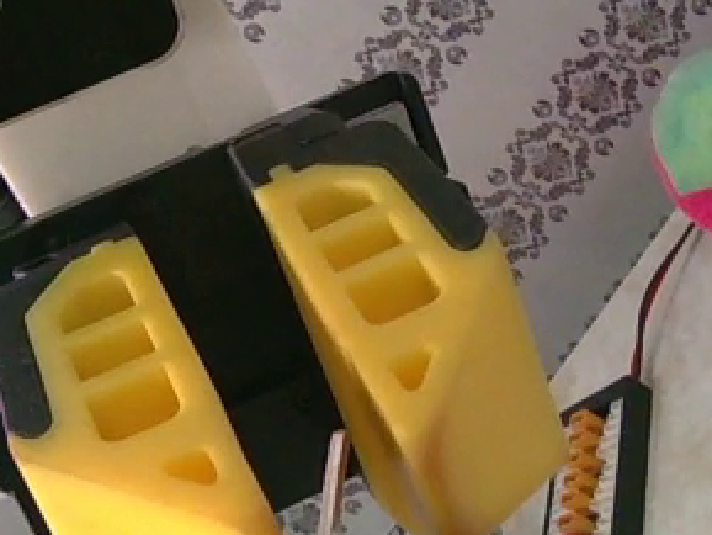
[request] How far away does pixel 38,23 sit from the point where this was shot? (in mm) Number only.
[reply] 156
[request] I want the one farther from the camera, pixel 602,533 or pixel 171,186.
[reply] pixel 602,533
[request] What's the z-distance of pixel 117,324 from the camera? (in mm) Number only.
[reply] 132
[request] What is the distance between the camera and pixel 124,521? (in mm) Number only.
[reply] 109
[request] Report the depth value at pixel 525,45. (in mm) Number only.
[reply] 709
[request] From the camera's point of view, is pixel 686,139 more than 400 mm away? (Y/N)
[reply] Y
